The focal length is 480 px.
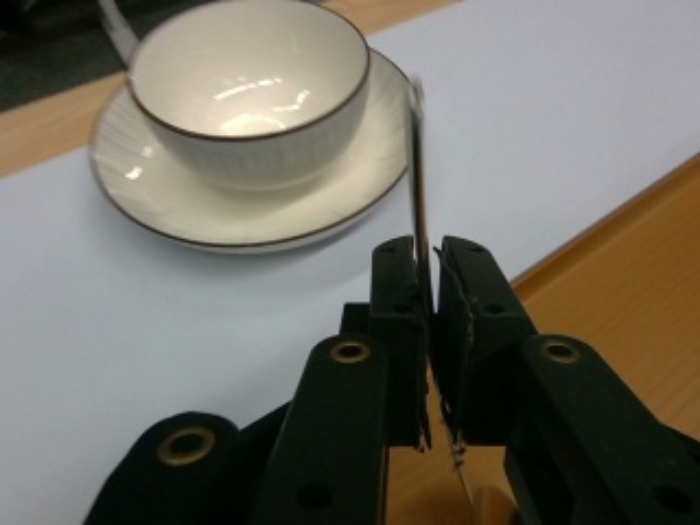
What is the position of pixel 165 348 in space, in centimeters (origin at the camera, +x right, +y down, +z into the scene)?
(-8.6, 4.0, 22.7)

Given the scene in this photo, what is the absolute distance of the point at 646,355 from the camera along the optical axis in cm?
20.8

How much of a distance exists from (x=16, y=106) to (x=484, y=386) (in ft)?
5.24

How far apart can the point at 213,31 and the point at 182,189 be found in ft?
0.28

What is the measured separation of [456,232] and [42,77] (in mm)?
1538

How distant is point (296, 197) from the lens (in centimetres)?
26.5

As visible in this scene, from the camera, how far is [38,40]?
1484mm

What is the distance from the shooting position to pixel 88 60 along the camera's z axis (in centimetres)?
142.2

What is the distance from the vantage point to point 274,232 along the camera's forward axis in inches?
9.90

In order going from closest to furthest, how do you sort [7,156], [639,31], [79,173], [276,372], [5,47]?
[276,372] < [79,173] < [7,156] < [639,31] < [5,47]

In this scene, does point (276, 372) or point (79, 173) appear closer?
point (276, 372)

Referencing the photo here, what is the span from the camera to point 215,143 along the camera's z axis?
0.20 m

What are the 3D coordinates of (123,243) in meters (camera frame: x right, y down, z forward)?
(-0.121, -0.010, 0.263)

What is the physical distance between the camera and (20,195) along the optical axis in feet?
0.94

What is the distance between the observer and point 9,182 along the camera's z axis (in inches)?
11.49

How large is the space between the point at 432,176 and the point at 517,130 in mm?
70

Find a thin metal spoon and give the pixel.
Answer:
(421, 173)

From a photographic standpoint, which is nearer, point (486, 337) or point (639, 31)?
point (486, 337)
